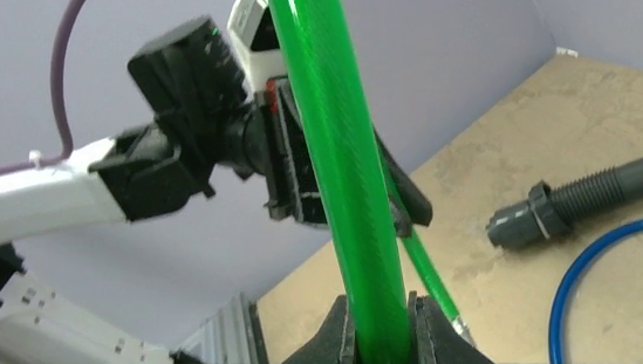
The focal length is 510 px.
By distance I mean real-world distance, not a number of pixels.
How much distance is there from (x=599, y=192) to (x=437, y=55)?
0.41 m

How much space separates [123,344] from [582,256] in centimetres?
52.8

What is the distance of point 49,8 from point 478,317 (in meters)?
0.70

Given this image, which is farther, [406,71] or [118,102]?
[406,71]

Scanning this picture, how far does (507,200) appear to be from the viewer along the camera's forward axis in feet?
2.25

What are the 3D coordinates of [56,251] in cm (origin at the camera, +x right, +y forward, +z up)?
(-41.4, 86.6, -11.0)

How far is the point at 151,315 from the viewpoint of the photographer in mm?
940

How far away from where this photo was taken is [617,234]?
0.52 m

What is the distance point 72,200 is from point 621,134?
63.7cm

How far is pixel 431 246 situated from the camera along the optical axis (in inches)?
28.33

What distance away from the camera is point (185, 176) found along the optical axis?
419 mm

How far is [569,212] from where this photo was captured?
552 millimetres

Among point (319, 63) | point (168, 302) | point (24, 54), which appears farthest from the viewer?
point (168, 302)

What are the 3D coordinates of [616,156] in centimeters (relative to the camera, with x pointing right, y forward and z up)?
(38.1, 61.1, 3.4)

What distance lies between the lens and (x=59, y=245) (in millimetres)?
864

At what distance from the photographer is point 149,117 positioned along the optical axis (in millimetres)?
820

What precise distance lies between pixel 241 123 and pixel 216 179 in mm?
496

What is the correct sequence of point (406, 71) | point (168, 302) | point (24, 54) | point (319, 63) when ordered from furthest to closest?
point (168, 302) > point (406, 71) > point (24, 54) > point (319, 63)

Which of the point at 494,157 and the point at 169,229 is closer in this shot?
the point at 494,157

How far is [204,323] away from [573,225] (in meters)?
0.68

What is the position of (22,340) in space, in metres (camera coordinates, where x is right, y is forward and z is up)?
(-0.293, 0.545, -0.157)

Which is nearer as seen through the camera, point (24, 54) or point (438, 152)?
point (24, 54)

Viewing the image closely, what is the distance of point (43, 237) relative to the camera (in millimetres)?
854
